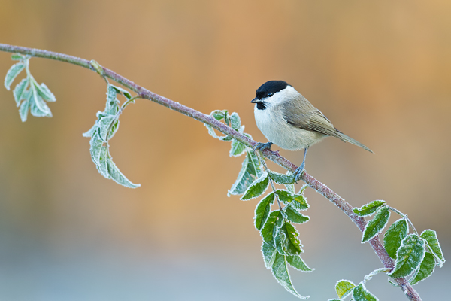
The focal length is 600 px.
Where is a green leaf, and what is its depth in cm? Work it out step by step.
Pixel: (246, 174)
Opposite edges: (235, 194), (255, 156)
Span in pixels = sqrt((255 - 235)**2 + (194 - 156)**2) = 43 px
Physical span ~ 3.3 cm
Distance = focal length * physical span / span in pixels = 600 * 3.3 / 43 = 46.0 cm
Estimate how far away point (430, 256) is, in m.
0.384
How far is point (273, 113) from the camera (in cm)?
63.1
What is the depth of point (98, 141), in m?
0.421
